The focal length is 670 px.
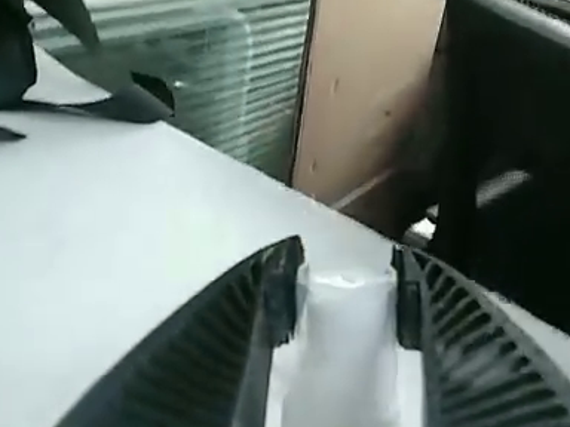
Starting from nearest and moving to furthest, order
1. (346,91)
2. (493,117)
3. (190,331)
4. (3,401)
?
(190,331) → (3,401) → (493,117) → (346,91)

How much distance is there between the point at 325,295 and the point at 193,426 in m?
0.052

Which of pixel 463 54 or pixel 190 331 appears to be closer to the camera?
pixel 190 331

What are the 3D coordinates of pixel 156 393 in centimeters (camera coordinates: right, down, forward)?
(-1.7, 2.4, 9.6)

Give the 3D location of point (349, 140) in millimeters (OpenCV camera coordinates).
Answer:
(97, -111, 1006)

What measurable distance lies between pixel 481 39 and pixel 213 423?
0.375 meters

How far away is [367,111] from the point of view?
101.2 centimetres

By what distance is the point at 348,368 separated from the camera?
0.465ft

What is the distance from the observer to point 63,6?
1.764ft

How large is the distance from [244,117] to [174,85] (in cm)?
13.9

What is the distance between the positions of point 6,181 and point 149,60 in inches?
14.98

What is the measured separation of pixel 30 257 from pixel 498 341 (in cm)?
36.0

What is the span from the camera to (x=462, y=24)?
421 millimetres

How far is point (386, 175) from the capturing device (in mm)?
1131

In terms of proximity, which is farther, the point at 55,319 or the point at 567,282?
the point at 567,282

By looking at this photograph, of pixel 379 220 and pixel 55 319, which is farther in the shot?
pixel 379 220

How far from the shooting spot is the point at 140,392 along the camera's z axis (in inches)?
3.77

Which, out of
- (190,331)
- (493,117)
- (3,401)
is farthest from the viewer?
(493,117)

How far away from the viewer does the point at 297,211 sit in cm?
47.4

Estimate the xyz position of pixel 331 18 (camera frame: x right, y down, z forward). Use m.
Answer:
(0.061, -0.259, 0.872)

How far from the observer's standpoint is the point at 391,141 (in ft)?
3.599

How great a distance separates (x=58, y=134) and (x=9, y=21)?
0.095 m

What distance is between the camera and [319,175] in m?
0.987
